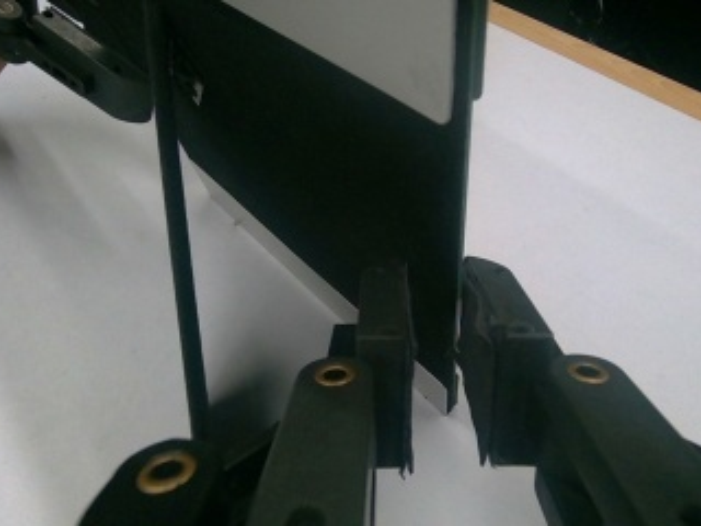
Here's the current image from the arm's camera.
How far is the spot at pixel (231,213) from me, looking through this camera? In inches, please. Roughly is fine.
9 inches
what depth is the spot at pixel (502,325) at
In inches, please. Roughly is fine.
3 inches
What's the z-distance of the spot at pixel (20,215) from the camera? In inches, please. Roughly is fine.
9 inches
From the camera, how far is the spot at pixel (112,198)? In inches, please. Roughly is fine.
10 inches
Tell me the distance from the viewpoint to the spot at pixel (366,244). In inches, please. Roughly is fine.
5 inches
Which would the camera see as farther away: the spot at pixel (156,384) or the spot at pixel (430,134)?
the spot at pixel (156,384)
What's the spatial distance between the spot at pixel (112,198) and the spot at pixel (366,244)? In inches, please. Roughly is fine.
7 inches
